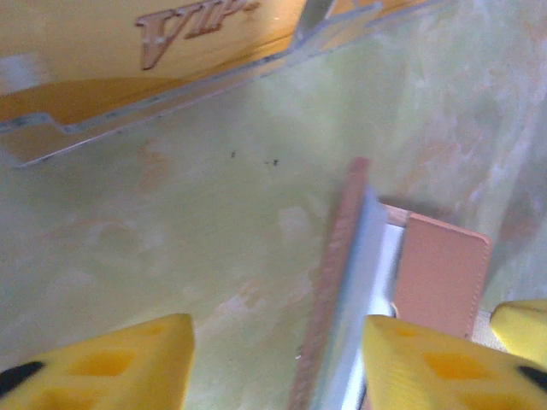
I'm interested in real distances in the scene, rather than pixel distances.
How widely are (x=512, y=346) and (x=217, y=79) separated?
8.09 inches

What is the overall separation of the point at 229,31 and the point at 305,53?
0.151ft

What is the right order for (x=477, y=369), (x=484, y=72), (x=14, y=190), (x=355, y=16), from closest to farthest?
(x=477, y=369) → (x=14, y=190) → (x=355, y=16) → (x=484, y=72)

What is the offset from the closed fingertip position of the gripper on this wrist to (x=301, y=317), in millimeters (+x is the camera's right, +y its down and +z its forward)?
(10, 16, 42)

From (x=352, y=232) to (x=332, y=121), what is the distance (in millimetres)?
48

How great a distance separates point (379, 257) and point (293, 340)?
0.054 meters

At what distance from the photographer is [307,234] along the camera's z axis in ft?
0.441

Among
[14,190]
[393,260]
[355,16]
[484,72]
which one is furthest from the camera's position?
[484,72]

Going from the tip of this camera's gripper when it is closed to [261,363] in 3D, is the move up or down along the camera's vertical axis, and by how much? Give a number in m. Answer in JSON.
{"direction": "down", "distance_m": 0.032}

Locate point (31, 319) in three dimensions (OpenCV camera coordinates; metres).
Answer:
(-0.066, 0.031, 0.091)

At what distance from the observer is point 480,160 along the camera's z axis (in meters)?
0.190

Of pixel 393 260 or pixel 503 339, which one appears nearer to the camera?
pixel 393 260

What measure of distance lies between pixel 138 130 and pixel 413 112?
123 mm

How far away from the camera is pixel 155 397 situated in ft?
0.210

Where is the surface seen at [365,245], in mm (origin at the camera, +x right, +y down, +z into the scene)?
(41, 18, 150)

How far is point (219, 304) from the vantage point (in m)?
0.118

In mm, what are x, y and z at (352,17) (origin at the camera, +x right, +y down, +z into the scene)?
(29, -68, 121)

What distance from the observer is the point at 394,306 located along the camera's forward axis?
152 millimetres

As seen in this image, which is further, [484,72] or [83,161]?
[484,72]

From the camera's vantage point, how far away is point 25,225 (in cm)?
8.8

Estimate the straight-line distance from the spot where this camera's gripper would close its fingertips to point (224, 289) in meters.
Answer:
0.030

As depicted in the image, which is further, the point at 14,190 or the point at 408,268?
the point at 408,268

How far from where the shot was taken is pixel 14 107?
0.069 meters

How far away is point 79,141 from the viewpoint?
3.56 inches

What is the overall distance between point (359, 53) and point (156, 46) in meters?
0.091

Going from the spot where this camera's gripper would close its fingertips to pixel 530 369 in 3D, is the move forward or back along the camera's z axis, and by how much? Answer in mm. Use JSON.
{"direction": "back", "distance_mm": 34}

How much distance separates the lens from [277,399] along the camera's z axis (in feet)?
0.441
